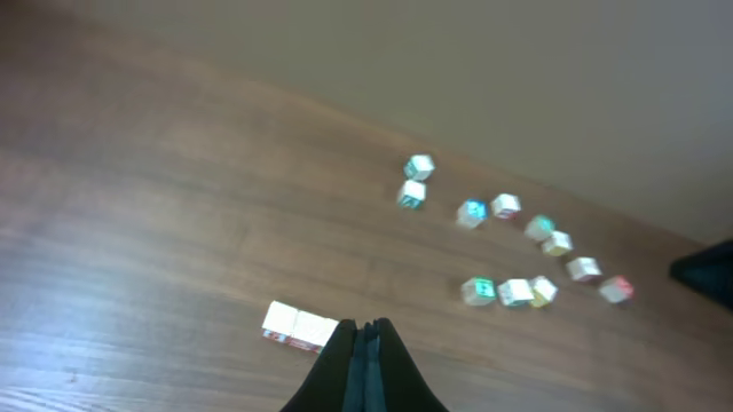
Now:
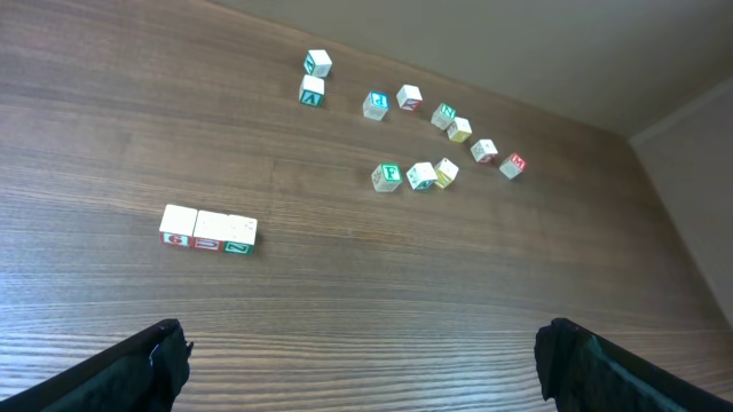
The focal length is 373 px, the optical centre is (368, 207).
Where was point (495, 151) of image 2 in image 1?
[598, 272]
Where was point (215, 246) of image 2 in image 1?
[308, 348]
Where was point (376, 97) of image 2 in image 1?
[473, 206]
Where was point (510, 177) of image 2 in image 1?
[612, 302]
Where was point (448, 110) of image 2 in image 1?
[546, 223]
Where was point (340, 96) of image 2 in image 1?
[437, 202]
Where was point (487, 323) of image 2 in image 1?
out of view
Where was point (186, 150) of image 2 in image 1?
[293, 245]
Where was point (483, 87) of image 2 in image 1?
[582, 198]
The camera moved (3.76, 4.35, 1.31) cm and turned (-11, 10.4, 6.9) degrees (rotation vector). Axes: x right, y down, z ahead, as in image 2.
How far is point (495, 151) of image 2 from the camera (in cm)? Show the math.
Match in image 1: (598, 272)
Lens distortion: small
Corrected for the turn = (598, 272) rotated by (11, -10.4, -6.9) degrees = (513, 176)
Shift in y = 176 - 151 = 25 px
Pixels from centre = 176 - 207 = -31 px
Depth = (focal length · move down - pixels from centre · move ahead) / shift = (373 · 4.35 - (-31) · 1.31) / 25 = (1622.55 - (-40.61)) / 25 = 1663.16 / 25 = 66.5 cm
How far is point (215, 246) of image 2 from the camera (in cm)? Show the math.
Match in image 1: (308, 348)
Lens distortion: small
Corrected for the turn = (308, 348) rotated by (11, -10.4, -6.9) degrees = (254, 285)
Shift in x = 254 - 215 = 39 px
Pixels from centre = 254 - 368 = -114 px
Depth = (focal length · move right - pixels from centre · move ahead) / shift = (373 · 3.76 - (-114) · 1.31) / 39 = (1402.48 - (-149.34)) / 39 = 1551.82 / 39 = 39.8 cm
